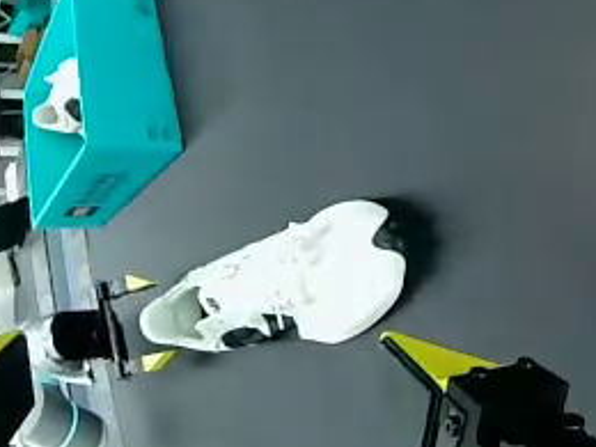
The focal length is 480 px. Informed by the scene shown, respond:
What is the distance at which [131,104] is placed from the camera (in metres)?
0.595

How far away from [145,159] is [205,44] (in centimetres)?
17.6

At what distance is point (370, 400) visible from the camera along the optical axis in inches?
16.41

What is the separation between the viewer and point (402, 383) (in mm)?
102

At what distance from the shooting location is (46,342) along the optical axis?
1.824 ft

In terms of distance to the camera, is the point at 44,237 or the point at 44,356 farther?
the point at 44,237

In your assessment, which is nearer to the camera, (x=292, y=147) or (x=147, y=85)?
(x=292, y=147)

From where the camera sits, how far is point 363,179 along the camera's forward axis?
1.348 feet

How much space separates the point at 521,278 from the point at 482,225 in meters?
0.048

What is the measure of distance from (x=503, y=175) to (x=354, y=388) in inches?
9.23

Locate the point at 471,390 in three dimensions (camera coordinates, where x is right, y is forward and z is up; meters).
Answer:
(0.031, 0.078, -0.030)

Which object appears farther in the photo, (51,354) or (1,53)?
(1,53)

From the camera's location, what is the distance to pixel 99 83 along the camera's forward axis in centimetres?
56.8

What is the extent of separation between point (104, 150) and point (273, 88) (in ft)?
0.764

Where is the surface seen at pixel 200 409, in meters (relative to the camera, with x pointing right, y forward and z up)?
(-0.128, 0.641, -0.267)

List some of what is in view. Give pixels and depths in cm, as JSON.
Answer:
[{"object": "sneaker", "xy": [285, 280], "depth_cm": 37.2}]

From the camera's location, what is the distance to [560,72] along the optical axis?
0.900 ft

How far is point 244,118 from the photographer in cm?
52.8
